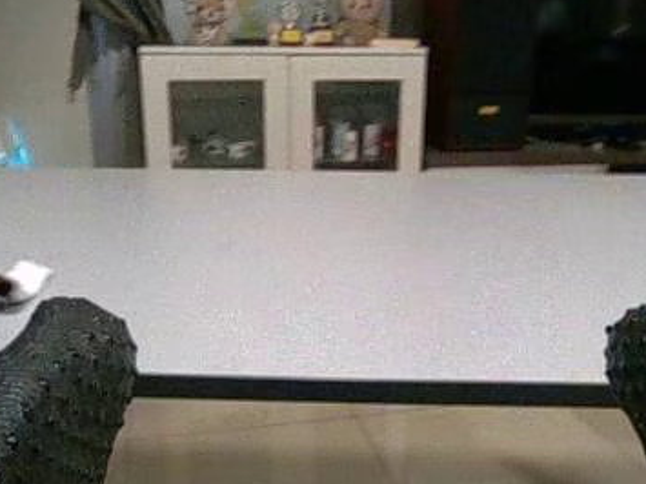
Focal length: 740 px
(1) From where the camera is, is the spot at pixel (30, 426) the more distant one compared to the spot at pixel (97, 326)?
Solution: No
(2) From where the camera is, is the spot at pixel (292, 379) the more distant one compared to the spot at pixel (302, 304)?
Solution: No
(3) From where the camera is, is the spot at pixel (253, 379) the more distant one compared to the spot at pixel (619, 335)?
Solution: Yes
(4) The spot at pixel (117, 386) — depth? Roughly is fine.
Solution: 98 millimeters
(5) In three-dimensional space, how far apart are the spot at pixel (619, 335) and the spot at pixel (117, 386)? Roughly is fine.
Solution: 69 millimeters
